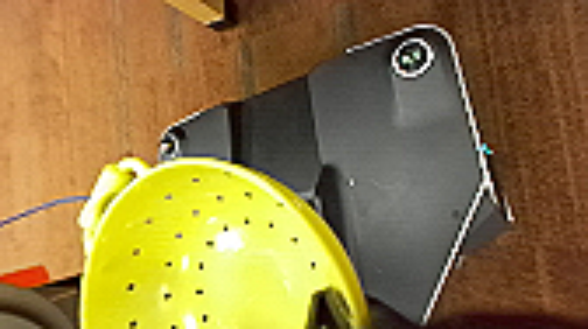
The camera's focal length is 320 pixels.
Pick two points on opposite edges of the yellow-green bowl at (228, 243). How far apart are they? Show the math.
Physical size ~ 10.9 cm
Edges: (85, 243), (337, 243)
Size in the image = 337 - 85 = 252 px
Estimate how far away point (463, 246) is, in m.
0.435
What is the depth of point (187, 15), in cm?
108.0
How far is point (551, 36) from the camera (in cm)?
60.3
